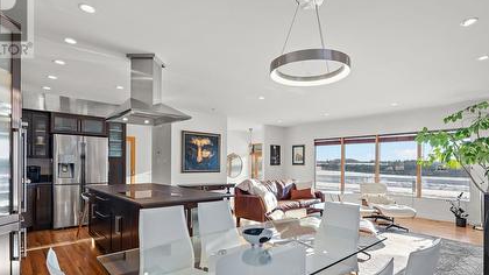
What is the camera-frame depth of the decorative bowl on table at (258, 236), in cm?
183.3
